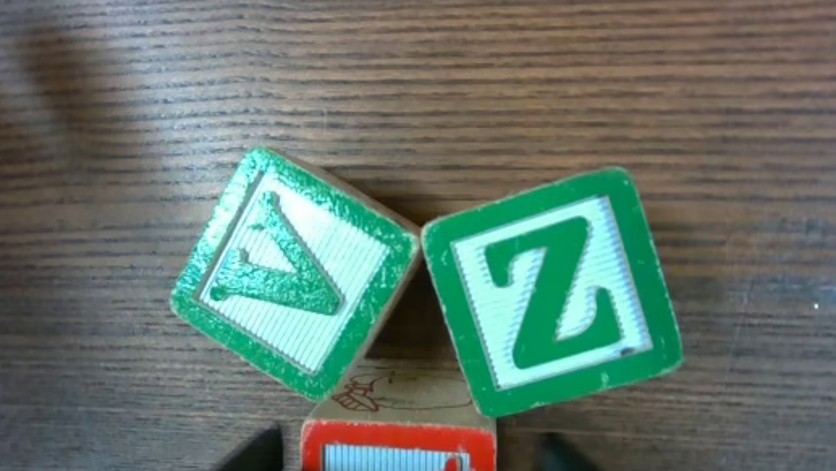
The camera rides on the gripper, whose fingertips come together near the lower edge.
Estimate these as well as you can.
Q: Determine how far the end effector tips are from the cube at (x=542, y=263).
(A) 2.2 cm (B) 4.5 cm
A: (B) 4.5 cm
